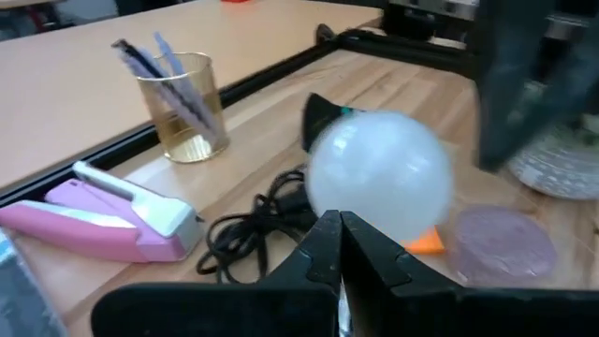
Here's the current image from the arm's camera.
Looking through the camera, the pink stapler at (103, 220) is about 23.4 centimeters away.
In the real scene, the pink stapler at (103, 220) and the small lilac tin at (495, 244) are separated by 28.5 centimeters, point to point.
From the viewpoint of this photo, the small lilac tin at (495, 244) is 19.9 centimeters away.
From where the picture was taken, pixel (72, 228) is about 23.1 centimeters away.
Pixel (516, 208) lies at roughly 27.3 centimeters from the camera.
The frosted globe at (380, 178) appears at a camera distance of 11.2 centimeters.
